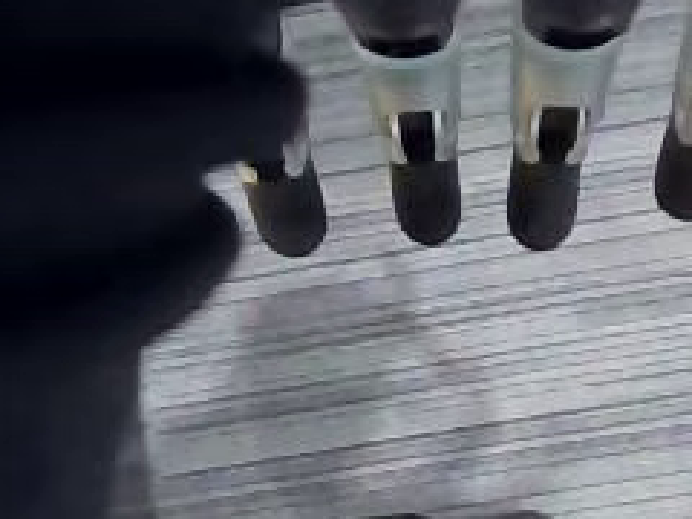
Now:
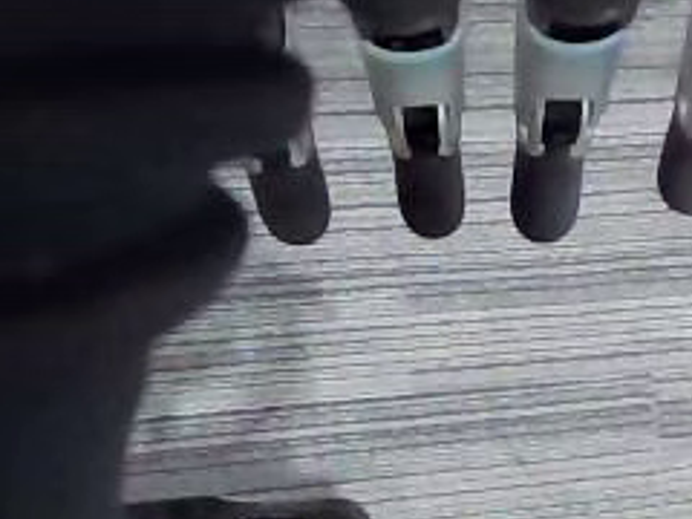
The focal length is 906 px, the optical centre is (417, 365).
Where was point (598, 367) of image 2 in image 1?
out of view
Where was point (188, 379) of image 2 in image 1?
[380, 407]
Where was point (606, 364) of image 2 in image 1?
out of view
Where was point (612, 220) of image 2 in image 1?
out of view
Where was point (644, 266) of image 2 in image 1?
out of view
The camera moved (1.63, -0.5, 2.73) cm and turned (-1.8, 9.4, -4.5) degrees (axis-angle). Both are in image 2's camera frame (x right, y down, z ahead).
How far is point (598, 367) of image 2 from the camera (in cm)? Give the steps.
Same point in image 1: out of view, so can't triangulate
Estimated depth ≈ 62.7 cm
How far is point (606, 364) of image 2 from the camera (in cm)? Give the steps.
Same point in image 1: out of view, so can't triangulate
Estimated depth ≈ 62.8 cm
